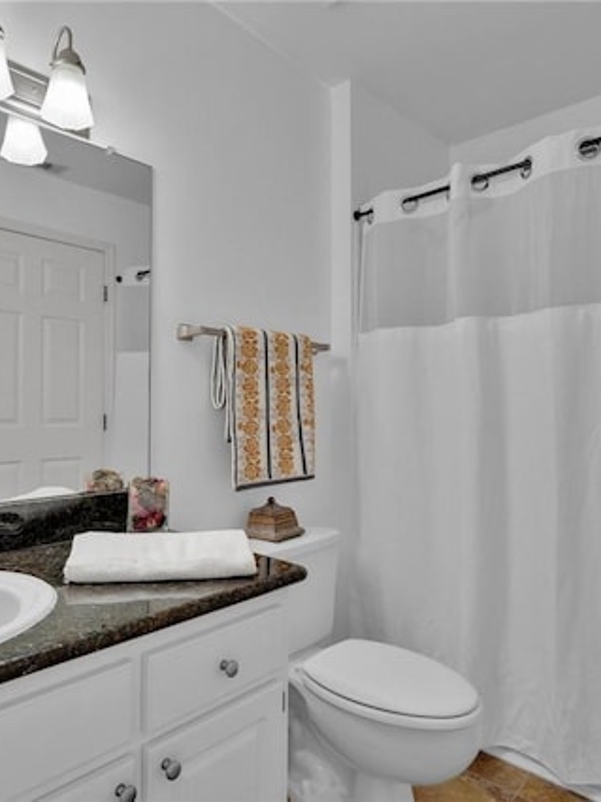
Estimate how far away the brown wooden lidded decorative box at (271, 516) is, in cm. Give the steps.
Edges: (246, 530), (304, 530)
Real span: about 18.9 cm
Apparent span = 304 - 246 = 58 px
Focal length: about 570 px
Depth = focal length * real span / apparent span = 570 * 18.9 / 58 = 185.7 cm
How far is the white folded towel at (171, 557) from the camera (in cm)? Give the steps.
Edges: (66, 558), (254, 554)
Real span: about 38.4 cm
Apparent span = sqrt((254 - 66)^2 + (558 - 554)^2) = 188 px
Depth = focal length * real span / apparent span = 570 * 38.4 / 188 = 116.4 cm
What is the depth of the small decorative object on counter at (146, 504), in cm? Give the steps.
Edges: (148, 476), (148, 532)
Real span: about 15.2 cm
Apparent span = 532 - 476 = 56 px
Depth = focal length * real span / apparent span = 570 * 15.2 / 56 = 154.7 cm
